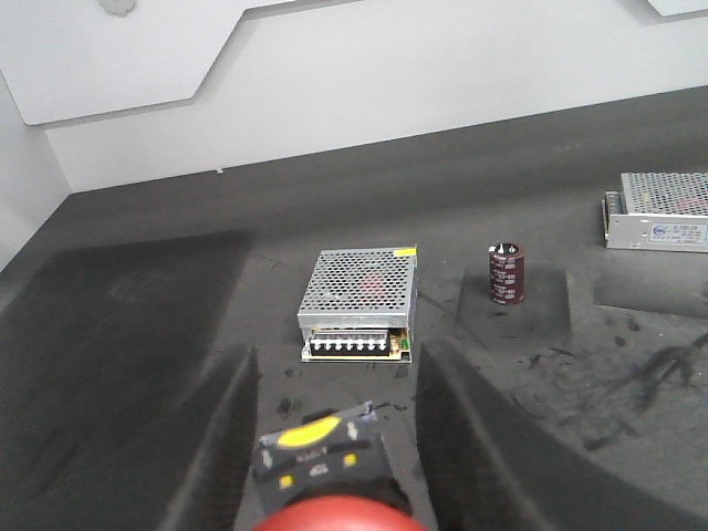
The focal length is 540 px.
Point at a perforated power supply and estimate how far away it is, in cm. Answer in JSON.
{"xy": [357, 306], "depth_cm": 46.9}
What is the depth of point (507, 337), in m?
0.46
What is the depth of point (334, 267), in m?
0.53
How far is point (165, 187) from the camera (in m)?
0.90
